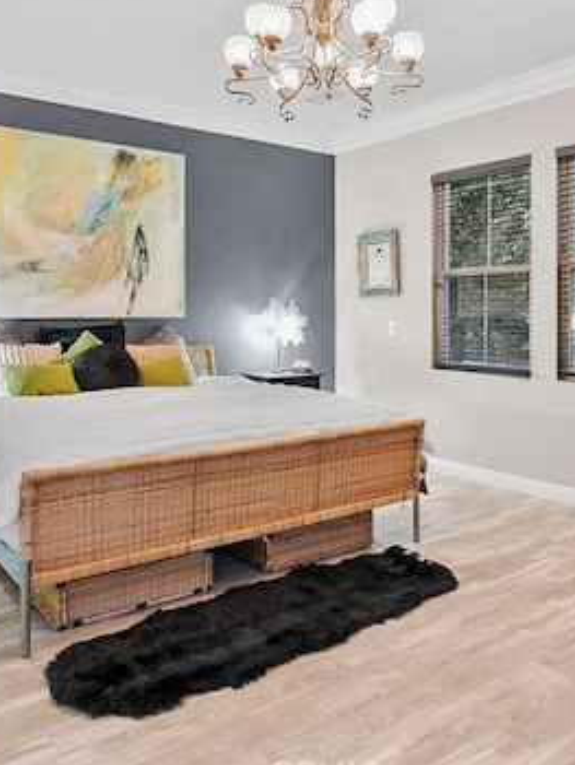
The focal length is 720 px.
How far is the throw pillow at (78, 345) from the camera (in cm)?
468.4
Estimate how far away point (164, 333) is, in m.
5.262
